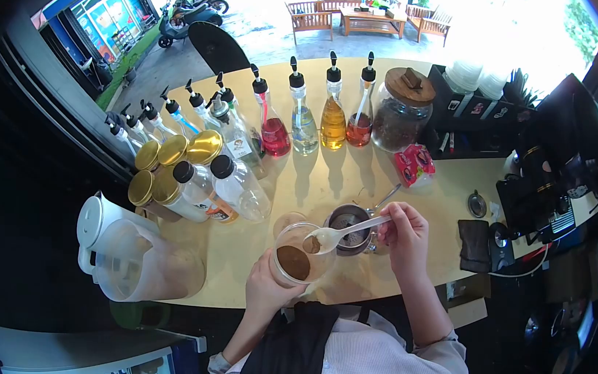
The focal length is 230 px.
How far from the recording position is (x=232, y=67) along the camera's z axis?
3.136ft

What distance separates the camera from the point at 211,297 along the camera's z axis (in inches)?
19.02

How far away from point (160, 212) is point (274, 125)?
42.2cm

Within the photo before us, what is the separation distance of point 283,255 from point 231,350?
239 mm

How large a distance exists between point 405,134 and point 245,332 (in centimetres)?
59.2

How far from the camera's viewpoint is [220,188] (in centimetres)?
44.0

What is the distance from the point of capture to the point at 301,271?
0.445 metres

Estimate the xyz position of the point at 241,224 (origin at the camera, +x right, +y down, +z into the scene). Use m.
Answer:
(-0.148, 0.094, 0.560)

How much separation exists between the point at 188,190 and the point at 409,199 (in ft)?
1.785

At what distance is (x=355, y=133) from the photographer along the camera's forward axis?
0.568 m

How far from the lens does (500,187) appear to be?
50.9cm

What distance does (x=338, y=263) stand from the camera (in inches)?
19.58

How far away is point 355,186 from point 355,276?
0.752 feet

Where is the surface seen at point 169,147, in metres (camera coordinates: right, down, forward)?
(-0.319, -0.105, 0.485)

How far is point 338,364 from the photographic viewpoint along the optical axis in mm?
219

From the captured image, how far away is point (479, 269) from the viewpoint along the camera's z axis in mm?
436

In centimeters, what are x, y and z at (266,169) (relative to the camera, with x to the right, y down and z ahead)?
(-8.9, -4.9, 61.8)
